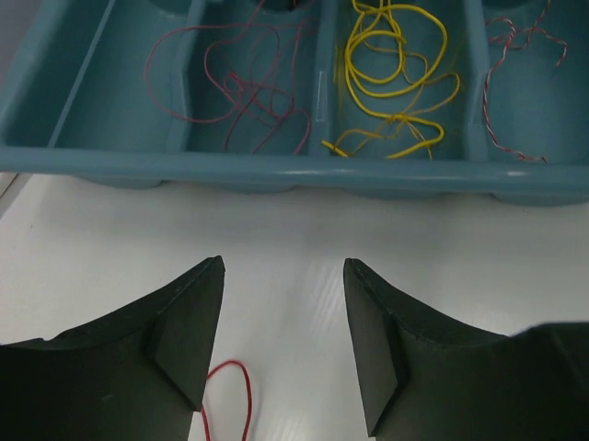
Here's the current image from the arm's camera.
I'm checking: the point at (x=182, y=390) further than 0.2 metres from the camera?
No
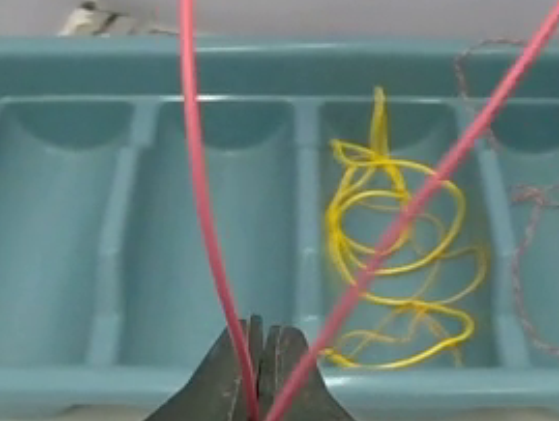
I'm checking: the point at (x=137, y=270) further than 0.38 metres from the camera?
Yes
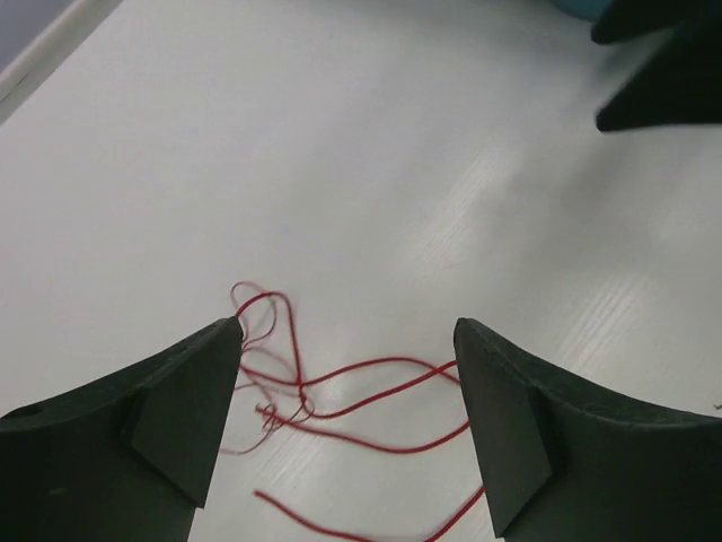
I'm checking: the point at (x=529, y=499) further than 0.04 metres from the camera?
Yes
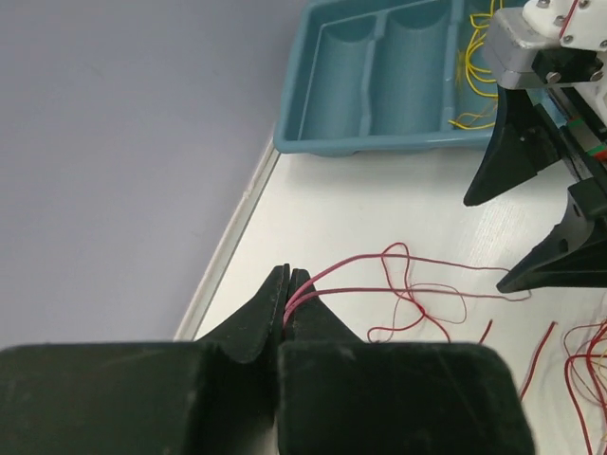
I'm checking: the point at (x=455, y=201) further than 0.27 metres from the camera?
Yes
